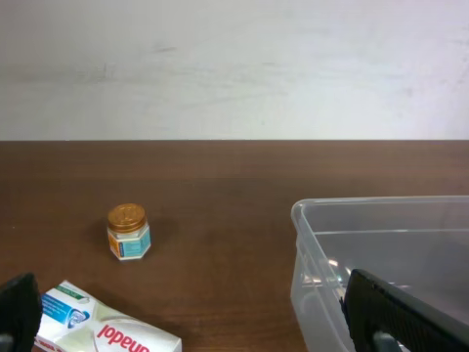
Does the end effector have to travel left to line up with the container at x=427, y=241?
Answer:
No.
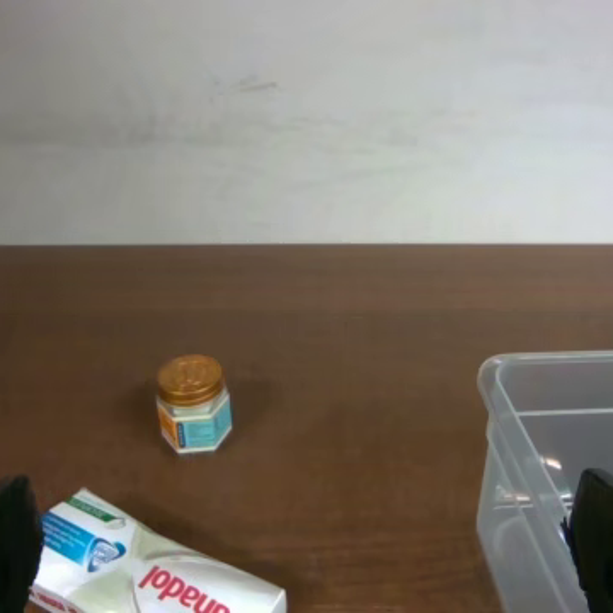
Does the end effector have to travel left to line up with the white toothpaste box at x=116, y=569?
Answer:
Yes.
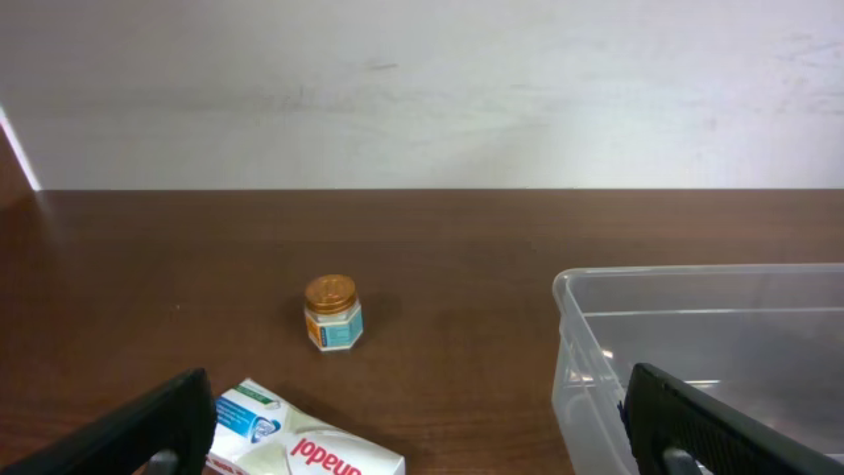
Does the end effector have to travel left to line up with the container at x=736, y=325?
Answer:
No.
